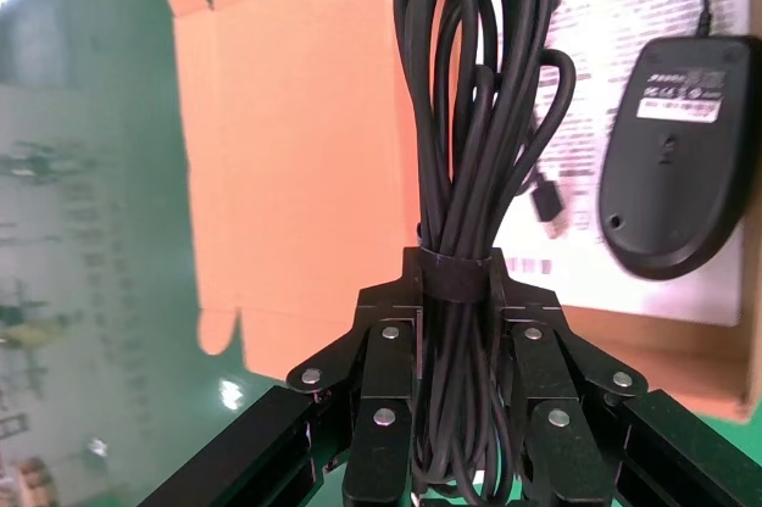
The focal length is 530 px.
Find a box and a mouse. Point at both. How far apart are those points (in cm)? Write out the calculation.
Box: at (685, 360), depth ≈ 25.1 cm
Mouse: at (676, 151), depth ≈ 23.2 cm
Gap across the image ≈ 9.6 cm
Depth gap = 25.1 - 23.2 = 1.9 cm
Straight-line distance = √(gap across the image² + depth gap²) = √(9.6² + 1.9²) = 9.8 cm
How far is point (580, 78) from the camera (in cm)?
26.0
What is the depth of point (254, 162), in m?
0.415
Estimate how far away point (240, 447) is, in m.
0.089
